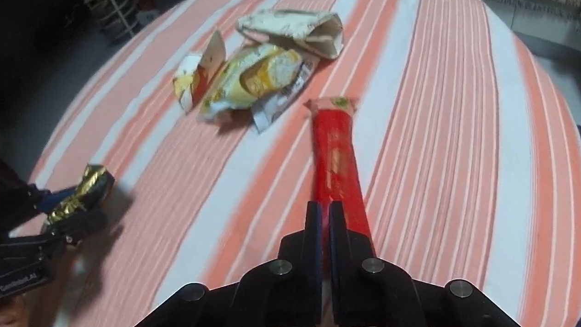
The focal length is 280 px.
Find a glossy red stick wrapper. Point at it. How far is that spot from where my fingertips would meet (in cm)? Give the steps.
Where the fingertips would meet: pixel (323, 212), depth ≈ 12.9 cm
Glossy red stick wrapper: pixel (335, 155), depth ≈ 15.9 cm
Ahead = object depth - fingertip depth = 15.9 - 12.9 = 3.0 cm
Right of the fingertips ≈ 0.7 cm
Down from the fingertips ≈ -2.5 cm
Straight-line distance = √(ahead² + right² + down²) = √(3.0² + 0.7² + (-2.5)²) = 4.0 cm
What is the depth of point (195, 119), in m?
0.235
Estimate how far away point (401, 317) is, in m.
0.056
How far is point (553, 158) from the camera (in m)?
0.142
